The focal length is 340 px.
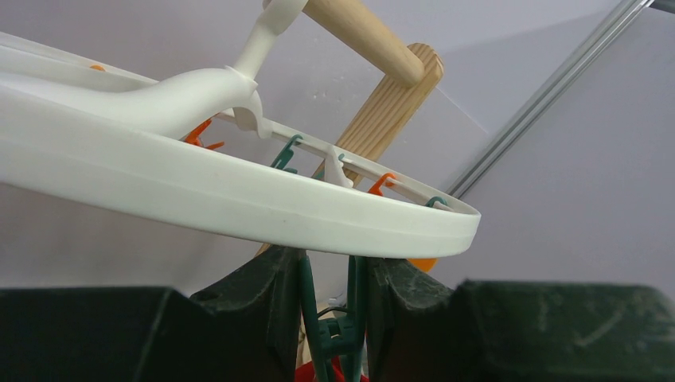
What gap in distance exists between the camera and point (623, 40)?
2.110 feet

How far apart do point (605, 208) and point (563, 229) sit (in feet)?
0.24

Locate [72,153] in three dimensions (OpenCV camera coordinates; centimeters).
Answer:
(-5.5, -0.8, 7.0)

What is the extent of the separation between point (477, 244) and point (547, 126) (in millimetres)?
287

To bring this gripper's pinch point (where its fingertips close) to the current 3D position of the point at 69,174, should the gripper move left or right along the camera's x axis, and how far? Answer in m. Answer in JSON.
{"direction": "left", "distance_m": 0.053}

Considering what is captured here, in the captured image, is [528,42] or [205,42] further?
[528,42]

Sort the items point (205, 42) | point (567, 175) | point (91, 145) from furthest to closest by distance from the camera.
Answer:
point (567, 175) → point (205, 42) → point (91, 145)

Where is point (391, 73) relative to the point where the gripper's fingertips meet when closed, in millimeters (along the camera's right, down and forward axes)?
(50, -122, 150)

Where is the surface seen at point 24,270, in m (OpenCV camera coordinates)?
(-0.454, 0.112, 0.493)

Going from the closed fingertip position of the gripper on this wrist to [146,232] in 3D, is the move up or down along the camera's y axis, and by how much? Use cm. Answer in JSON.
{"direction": "down", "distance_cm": 4.5}

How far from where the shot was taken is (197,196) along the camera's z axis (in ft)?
0.26

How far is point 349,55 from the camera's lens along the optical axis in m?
0.49

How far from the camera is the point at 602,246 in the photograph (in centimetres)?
59.8

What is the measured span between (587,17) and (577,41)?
1.70 inches

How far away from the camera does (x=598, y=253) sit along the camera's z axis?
1.969 ft

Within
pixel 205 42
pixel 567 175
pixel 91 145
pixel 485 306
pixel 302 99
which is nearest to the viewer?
pixel 485 306

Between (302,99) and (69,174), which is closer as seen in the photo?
(69,174)

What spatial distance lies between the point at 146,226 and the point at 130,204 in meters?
0.53

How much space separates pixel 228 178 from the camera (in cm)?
7.9

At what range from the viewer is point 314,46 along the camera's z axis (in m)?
0.47

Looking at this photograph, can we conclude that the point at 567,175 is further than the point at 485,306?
Yes

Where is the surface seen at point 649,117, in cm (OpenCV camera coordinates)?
(54.2, -13.2, 59.1)

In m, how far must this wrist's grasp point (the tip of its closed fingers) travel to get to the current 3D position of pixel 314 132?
0.42

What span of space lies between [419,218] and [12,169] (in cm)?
9.8

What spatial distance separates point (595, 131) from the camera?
2.116ft

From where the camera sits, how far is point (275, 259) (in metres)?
0.10

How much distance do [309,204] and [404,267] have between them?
0.107 ft
